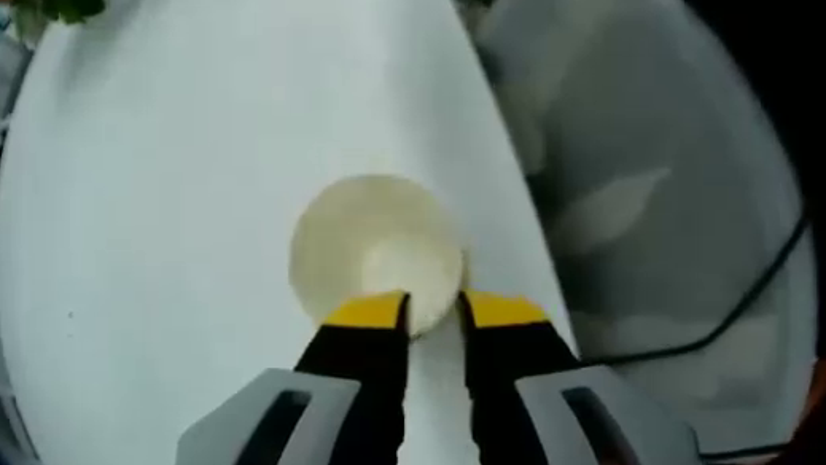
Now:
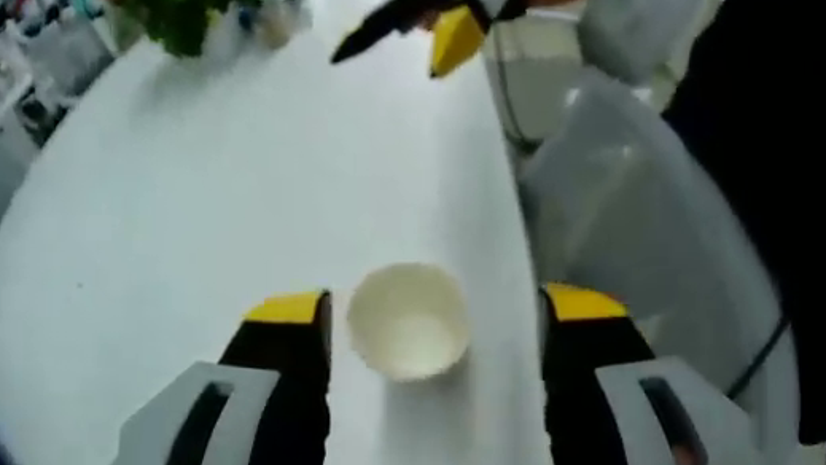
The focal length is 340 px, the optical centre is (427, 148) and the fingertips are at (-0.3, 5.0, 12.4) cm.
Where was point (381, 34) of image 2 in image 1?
out of view
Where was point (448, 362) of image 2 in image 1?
[444, 299]
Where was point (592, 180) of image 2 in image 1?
[562, 26]
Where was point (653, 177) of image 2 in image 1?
[637, 20]
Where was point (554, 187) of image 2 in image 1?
[518, 39]
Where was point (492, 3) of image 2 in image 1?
out of view
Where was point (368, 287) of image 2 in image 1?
[320, 208]
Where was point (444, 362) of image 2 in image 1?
[439, 299]
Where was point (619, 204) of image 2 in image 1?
[601, 56]
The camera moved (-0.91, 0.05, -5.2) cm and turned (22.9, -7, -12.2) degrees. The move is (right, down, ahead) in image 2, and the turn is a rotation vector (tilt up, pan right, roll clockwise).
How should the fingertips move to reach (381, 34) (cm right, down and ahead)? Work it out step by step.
Match in image 1: out of view, so can't triangulate
Depth ≈ 30.1 cm
Right of the camera ≈ -4.3 cm
Down from the camera ≈ -10.6 cm
Offset = (right, down, depth) - fingertips = (-4.3, -10.6, 30.1) - (-0.3, 5.0, 12.4) = (-4.0, -15.6, 17.7) cm
Between the fingers? no
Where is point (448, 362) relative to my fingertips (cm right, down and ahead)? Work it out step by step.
Match in image 1: (444, 299)
Lens distortion: too large to triangulate
Depth ≈ 15.5 cm
Right of the camera ≈ 1.1 cm
Down from the camera ≈ 11.4 cm
Offset = (right, down, depth) - fingertips = (1.1, 11.4, 15.5) - (-0.3, 5.0, 12.4) = (1.4, 6.4, 3.1) cm
Between the fingers? no
